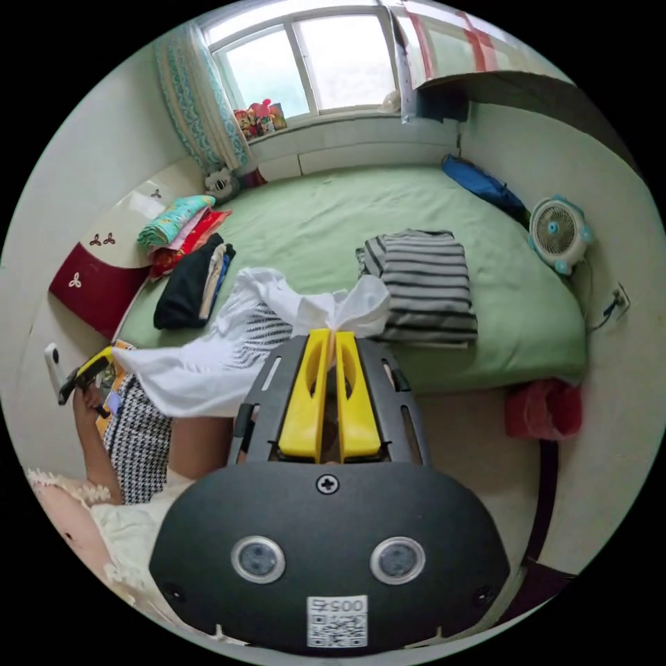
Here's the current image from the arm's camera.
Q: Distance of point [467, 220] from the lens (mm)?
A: approx. 604 mm
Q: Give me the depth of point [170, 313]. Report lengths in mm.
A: approx. 567 mm
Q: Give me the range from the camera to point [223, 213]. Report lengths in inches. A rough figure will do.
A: approx. 44 in
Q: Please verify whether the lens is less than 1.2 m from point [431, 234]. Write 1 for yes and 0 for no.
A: 1
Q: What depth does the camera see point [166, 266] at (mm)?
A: approx. 861 mm
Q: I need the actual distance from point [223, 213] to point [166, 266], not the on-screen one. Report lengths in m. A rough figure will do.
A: approx. 0.58 m
